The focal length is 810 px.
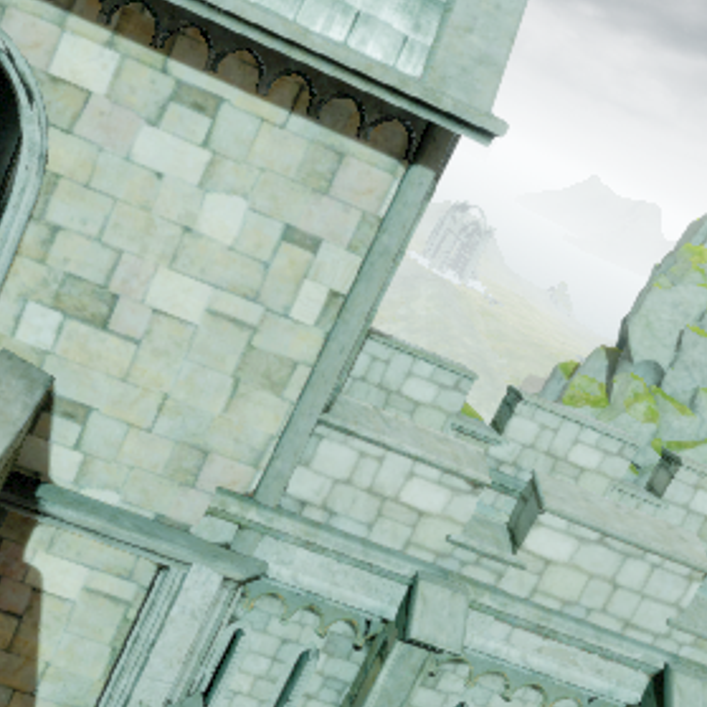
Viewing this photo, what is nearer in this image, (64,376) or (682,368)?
(64,376)

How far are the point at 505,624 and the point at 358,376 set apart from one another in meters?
4.12

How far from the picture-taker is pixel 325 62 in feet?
23.7

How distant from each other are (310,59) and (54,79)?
104 inches

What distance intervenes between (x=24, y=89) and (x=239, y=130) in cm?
217

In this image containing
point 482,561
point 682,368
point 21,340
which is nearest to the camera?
point 21,340

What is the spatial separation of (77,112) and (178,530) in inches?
189

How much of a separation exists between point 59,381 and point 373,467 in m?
3.62

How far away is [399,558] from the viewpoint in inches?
392

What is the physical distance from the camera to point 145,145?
8.05 metres

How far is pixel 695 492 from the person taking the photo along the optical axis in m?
14.2

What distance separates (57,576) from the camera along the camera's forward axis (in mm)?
9794

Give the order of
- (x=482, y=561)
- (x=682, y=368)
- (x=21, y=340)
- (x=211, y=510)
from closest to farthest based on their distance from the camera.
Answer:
(x=21, y=340) → (x=211, y=510) → (x=482, y=561) → (x=682, y=368)

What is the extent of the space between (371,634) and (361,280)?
4555mm

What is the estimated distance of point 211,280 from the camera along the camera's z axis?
8620mm

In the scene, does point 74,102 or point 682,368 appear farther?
point 682,368

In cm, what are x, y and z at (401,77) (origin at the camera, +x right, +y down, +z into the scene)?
(45, -262, 729)

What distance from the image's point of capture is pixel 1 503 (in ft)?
29.7

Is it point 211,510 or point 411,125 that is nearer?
point 411,125

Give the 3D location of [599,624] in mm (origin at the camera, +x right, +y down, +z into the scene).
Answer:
(2988, 3178, 10672)

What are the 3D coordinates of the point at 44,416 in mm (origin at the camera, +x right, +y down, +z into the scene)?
(-3377, 615, 9052)

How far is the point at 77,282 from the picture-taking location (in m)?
8.50

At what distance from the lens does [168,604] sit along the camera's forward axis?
9.77 meters
